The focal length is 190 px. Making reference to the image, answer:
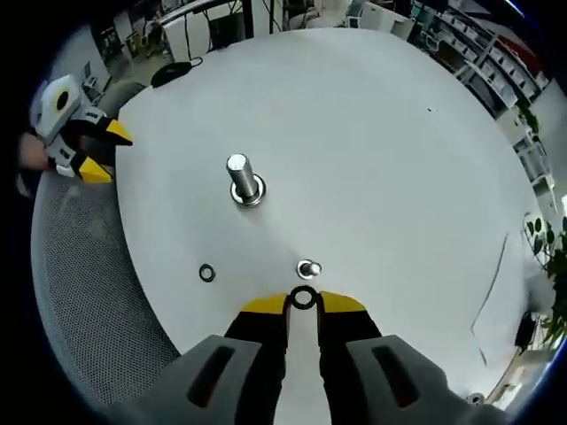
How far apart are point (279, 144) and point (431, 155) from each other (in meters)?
0.250

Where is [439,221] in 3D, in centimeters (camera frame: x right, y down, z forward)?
(20.6, 1.4, 20.9)

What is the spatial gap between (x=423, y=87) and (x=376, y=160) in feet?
1.198

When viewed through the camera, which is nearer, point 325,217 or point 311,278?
point 311,278

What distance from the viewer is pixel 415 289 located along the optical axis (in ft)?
0.590

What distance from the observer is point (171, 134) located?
232 mm

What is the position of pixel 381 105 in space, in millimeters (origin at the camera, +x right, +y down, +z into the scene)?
(154, -190, 272)

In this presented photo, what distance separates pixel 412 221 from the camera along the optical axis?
0.206m

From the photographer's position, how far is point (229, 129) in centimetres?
23.5

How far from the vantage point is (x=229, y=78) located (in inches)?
11.04

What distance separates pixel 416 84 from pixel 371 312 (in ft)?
1.730

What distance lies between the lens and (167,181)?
206mm

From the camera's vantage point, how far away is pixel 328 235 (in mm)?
196

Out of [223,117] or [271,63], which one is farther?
[271,63]

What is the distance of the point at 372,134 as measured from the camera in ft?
0.805

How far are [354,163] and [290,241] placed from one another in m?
0.128

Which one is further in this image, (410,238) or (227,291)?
(410,238)
